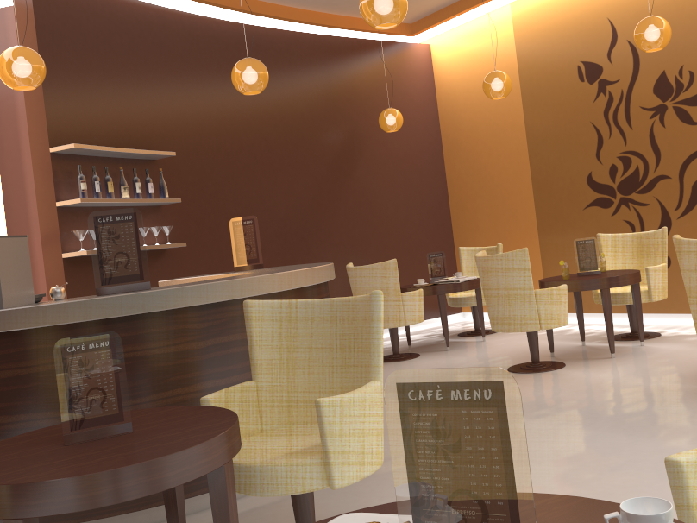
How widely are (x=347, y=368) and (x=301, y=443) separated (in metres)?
0.40

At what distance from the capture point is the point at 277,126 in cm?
876

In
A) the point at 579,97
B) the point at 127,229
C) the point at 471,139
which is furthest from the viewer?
the point at 471,139

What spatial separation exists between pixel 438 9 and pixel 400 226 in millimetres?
2778

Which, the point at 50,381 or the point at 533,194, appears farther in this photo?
the point at 533,194

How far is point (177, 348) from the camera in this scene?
12.2 ft

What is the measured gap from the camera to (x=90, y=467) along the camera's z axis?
7.07 feet

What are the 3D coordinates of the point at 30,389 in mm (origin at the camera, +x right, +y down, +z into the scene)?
(-1444, 581, 3555)

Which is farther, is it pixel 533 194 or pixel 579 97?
pixel 533 194

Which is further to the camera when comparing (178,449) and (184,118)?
(184,118)

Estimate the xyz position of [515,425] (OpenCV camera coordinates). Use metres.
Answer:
(0.22, 0.22, 1.03)

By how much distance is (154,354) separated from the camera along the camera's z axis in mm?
3682

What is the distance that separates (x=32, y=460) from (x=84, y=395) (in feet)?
0.84

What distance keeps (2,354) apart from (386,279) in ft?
14.2

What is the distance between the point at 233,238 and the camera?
19.6ft

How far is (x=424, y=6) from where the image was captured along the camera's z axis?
9.28 metres

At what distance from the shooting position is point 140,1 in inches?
293

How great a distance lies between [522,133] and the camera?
30.1ft

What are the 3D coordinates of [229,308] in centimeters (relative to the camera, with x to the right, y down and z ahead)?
(-60, 24, 390)

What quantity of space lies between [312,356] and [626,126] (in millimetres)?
5881

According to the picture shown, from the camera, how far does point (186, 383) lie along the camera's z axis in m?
3.75

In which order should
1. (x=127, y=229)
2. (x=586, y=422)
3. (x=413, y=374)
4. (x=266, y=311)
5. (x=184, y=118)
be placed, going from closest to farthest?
1. (x=413, y=374)
2. (x=266, y=311)
3. (x=127, y=229)
4. (x=586, y=422)
5. (x=184, y=118)

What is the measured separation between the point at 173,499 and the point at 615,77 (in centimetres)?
683
